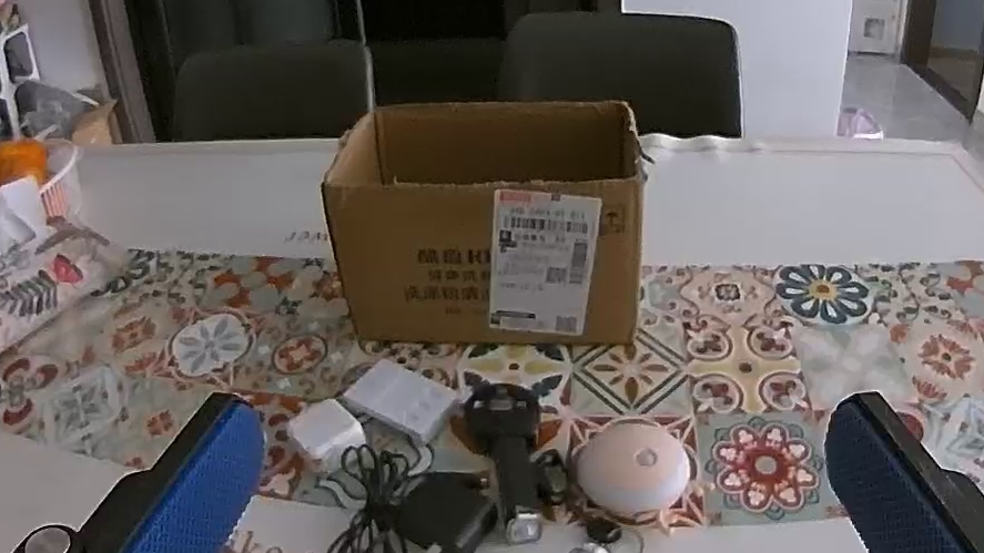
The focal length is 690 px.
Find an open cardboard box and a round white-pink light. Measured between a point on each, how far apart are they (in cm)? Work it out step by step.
Open cardboard box: pixel (496, 234), depth ≈ 48.7 cm
Round white-pink light: pixel (635, 469), depth ≈ 40.1 cm
Difference across the image ≈ 17.0 cm
Depth difference = 48.7 - 40.1 = 8.6 cm
Distance = √(difference across the image² + depth difference²) = √(17.0² + 8.6²) = 19.1 cm
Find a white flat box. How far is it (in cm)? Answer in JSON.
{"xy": [402, 397], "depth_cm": 48.2}
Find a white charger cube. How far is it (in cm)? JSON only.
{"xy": [326, 428], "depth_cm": 43.9}
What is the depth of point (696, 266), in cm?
64.2
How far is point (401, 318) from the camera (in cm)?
53.3
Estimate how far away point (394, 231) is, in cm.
49.1
